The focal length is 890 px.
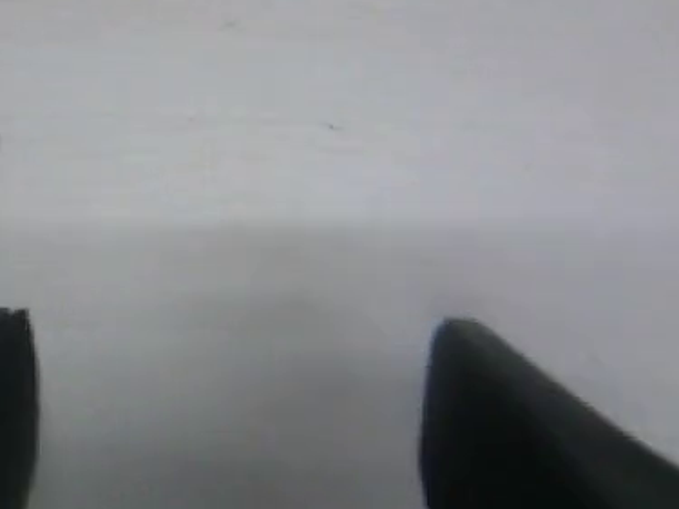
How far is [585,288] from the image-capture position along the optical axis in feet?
0.77

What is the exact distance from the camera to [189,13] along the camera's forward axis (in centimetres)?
23.3

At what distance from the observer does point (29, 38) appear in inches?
9.11

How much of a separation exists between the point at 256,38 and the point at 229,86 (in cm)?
1.5

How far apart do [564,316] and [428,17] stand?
84mm

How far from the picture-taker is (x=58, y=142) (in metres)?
0.23

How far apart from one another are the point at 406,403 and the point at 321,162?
65mm

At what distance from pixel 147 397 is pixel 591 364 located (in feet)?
0.37

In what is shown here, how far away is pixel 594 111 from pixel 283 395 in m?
0.11

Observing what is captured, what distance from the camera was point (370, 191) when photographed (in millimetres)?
233

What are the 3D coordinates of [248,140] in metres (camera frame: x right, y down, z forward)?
(-0.024, -0.030, 0.232)

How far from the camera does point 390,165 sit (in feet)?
0.77

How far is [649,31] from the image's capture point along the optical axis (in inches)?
9.25

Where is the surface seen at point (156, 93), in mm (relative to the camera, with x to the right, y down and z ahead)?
(-49, -43, 232)

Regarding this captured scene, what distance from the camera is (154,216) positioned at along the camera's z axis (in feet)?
0.76

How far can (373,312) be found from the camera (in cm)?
23.3

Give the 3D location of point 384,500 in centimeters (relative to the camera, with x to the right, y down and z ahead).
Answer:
(1.1, 6.1, 23.2)
